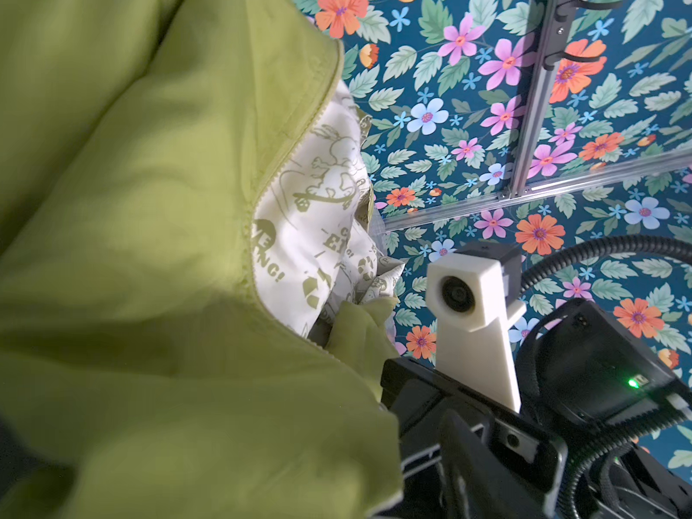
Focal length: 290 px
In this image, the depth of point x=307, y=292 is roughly 192mm.
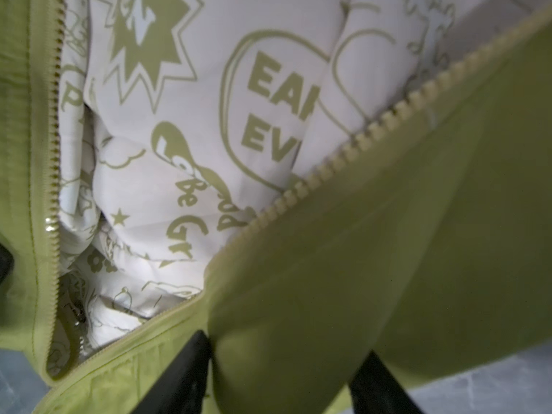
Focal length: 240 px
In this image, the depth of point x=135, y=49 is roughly 75mm.
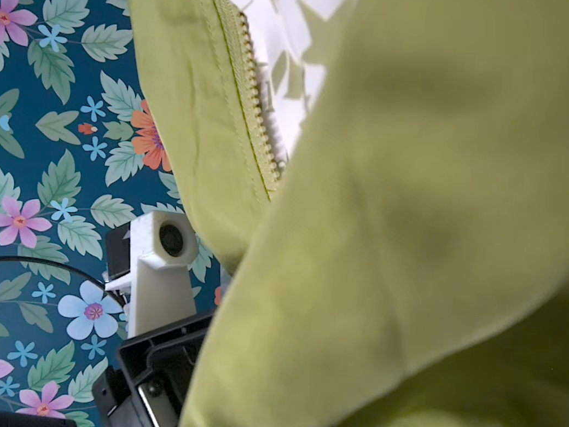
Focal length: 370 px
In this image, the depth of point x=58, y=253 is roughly 546mm.
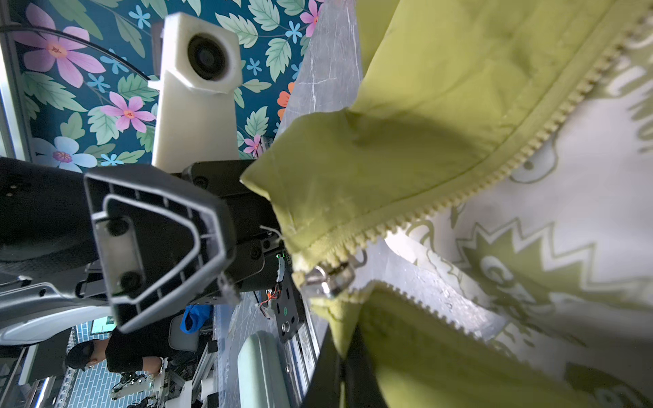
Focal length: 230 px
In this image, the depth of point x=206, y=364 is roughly 693mm.
